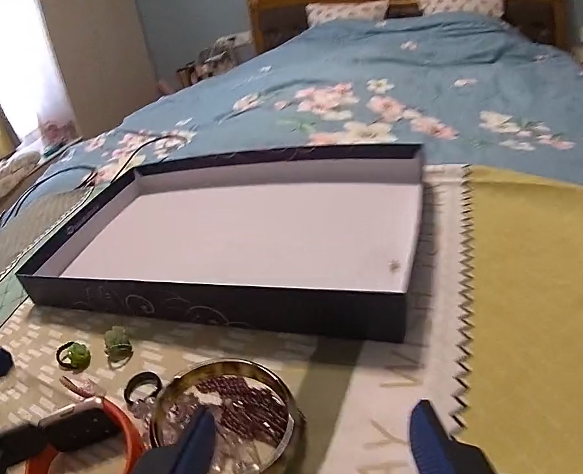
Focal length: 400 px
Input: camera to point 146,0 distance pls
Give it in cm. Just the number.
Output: 246.0
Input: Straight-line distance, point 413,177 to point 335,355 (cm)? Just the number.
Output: 18.7
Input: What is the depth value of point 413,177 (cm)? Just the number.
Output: 31.7
